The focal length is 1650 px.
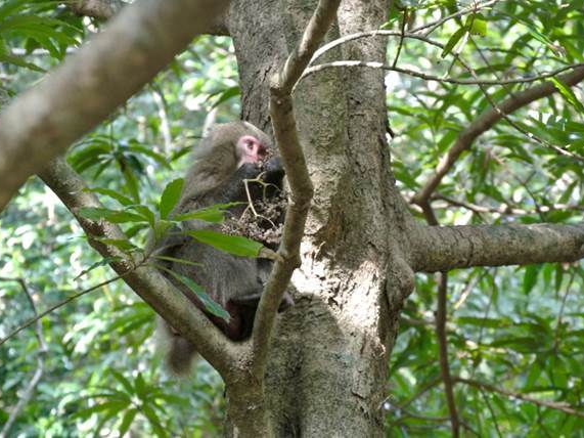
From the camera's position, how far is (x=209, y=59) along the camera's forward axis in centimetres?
2045

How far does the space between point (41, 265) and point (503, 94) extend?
8426mm

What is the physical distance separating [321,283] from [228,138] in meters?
2.16

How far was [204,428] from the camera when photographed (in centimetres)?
1131

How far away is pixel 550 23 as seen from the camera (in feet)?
25.5

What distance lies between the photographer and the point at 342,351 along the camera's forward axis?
498 centimetres

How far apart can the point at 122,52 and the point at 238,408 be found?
2824mm

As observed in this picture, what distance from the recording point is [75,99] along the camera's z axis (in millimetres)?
1559

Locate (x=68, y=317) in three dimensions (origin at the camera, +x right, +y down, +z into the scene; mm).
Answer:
(-2410, 1062, 17716)

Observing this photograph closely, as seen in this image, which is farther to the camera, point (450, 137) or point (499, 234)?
point (450, 137)

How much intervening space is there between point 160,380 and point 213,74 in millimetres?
3125

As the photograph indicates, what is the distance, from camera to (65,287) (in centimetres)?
1585

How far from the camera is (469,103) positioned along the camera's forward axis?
30.6 feet

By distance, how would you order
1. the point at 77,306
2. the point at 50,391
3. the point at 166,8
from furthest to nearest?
1. the point at 77,306
2. the point at 50,391
3. the point at 166,8

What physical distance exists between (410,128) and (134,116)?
1144cm

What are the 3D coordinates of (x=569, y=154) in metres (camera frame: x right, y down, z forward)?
(0.84, -0.20, 4.98)

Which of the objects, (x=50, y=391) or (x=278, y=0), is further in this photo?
(x=50, y=391)

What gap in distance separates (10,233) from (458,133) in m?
6.80

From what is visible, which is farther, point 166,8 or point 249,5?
point 249,5

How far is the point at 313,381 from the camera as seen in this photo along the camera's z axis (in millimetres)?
4899

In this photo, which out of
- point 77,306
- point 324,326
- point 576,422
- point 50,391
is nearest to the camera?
point 324,326

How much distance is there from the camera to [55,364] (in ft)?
52.8

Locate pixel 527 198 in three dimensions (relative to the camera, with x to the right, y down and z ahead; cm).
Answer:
(163, -15, 1147)
